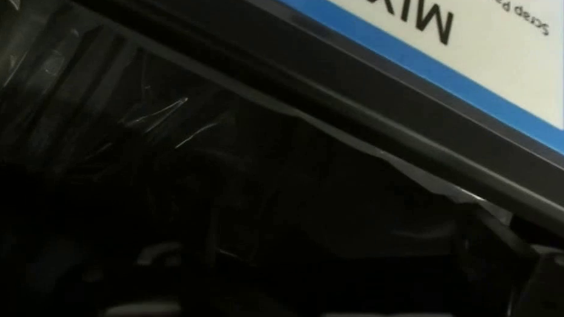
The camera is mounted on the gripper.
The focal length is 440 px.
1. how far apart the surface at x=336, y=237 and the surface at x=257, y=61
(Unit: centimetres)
26.6 cm
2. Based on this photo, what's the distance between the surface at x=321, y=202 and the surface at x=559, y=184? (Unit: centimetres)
21.5 cm
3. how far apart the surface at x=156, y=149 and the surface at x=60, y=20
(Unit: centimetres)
17.1 cm
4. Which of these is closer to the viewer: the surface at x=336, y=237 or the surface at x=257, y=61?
the surface at x=257, y=61
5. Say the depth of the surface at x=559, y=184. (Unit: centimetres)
19.2 cm
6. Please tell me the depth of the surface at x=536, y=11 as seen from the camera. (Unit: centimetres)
21.7 cm
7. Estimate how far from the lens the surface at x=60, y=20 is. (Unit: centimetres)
42.9 cm
